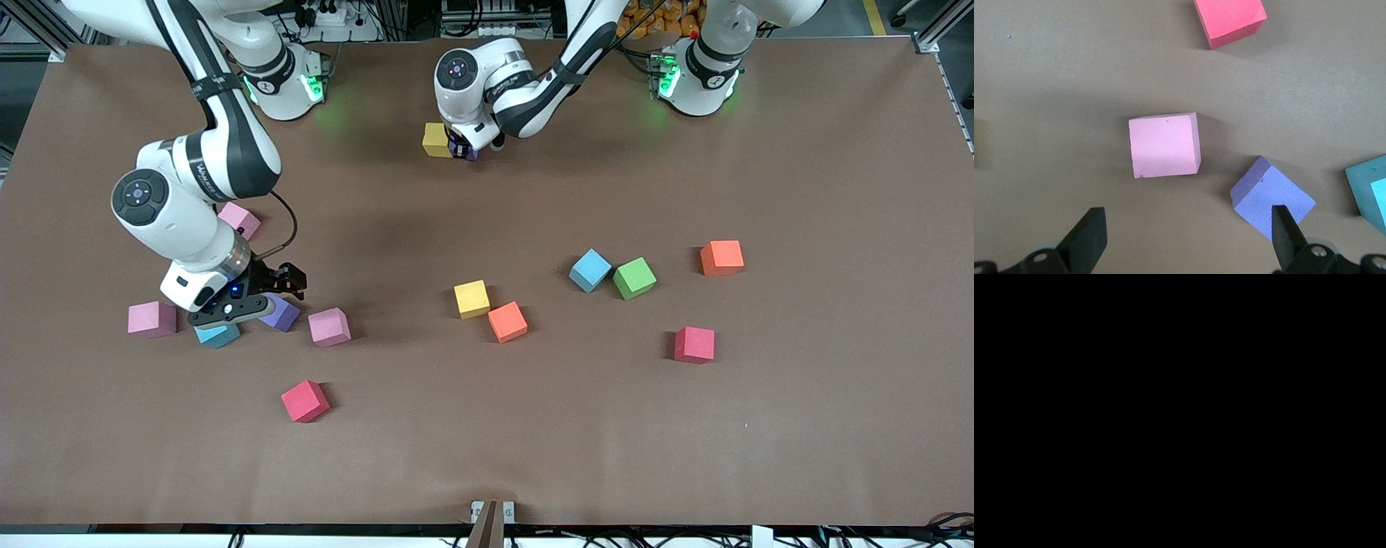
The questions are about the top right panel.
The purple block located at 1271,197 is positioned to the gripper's right.
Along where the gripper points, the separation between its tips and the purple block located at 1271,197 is 10.6 centimetres.
